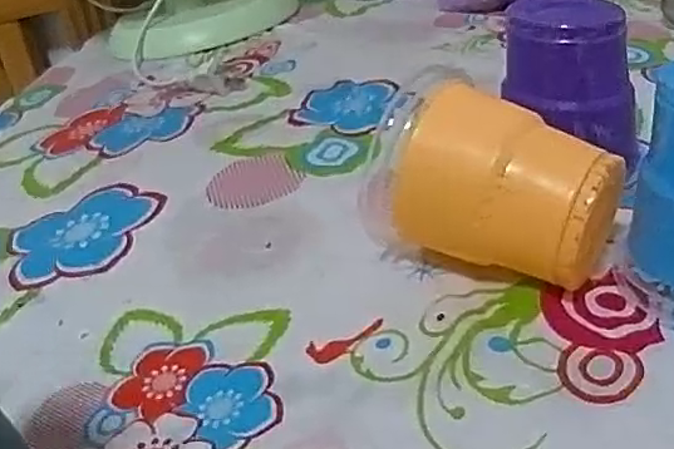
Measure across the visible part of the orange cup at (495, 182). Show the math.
Actual size: about 6.0 cm
Edge pixels: (470, 262), (520, 107)
Size in the image = sqrt((520 - 470)^2 + (262 - 107)^2) = 163 px
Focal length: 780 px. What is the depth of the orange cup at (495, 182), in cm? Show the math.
Depth = focal length * actual size / size in the image = 780 * 6.0 / 163 = 28.7 cm
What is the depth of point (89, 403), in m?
0.277
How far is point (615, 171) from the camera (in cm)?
25.9
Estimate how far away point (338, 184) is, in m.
0.374
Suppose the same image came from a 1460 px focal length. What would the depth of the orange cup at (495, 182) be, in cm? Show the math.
Depth = focal length * actual size / size in the image = 1460 * 6.0 / 163 = 53.7 cm
